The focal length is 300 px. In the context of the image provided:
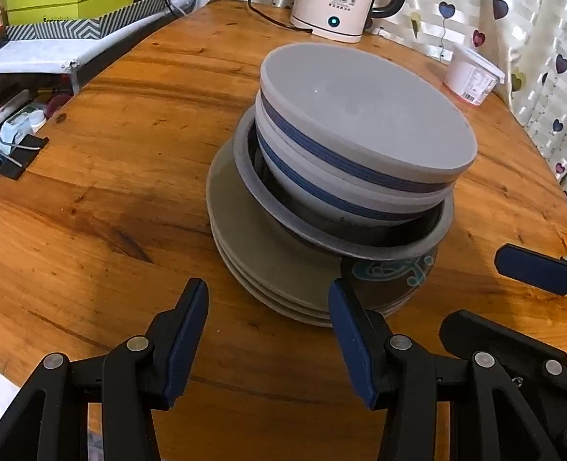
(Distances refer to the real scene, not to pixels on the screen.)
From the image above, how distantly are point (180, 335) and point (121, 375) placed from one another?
0.079 feet

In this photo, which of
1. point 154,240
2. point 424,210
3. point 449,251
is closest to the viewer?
point 424,210

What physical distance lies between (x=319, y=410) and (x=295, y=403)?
0.047 feet

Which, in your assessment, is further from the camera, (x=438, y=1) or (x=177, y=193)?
(x=438, y=1)

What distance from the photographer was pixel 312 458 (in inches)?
4.71

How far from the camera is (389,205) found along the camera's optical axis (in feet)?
0.366

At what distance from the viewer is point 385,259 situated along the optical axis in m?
0.120

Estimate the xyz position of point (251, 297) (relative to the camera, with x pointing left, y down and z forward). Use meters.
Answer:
(0.018, 0.038, 0.164)

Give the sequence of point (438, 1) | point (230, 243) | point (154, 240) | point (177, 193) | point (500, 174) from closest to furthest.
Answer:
1. point (230, 243)
2. point (154, 240)
3. point (177, 193)
4. point (500, 174)
5. point (438, 1)

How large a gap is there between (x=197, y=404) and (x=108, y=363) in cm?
7.8

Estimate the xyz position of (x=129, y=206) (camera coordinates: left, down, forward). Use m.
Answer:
(0.102, -0.015, 0.179)

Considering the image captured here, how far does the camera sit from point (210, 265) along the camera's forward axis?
0.170m

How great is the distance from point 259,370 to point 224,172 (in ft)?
0.368

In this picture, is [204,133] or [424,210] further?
[204,133]

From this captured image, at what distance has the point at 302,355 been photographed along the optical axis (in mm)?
151

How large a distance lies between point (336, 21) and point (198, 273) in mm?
491

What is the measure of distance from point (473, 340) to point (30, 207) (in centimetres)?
26.8

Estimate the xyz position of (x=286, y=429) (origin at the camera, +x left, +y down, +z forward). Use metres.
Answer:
(-0.003, 0.102, 0.127)

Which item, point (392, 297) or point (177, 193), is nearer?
point (392, 297)

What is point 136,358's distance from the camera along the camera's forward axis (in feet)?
0.228

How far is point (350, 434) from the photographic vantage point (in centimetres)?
13.0

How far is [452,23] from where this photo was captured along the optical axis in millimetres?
530

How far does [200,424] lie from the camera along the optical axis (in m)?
0.120
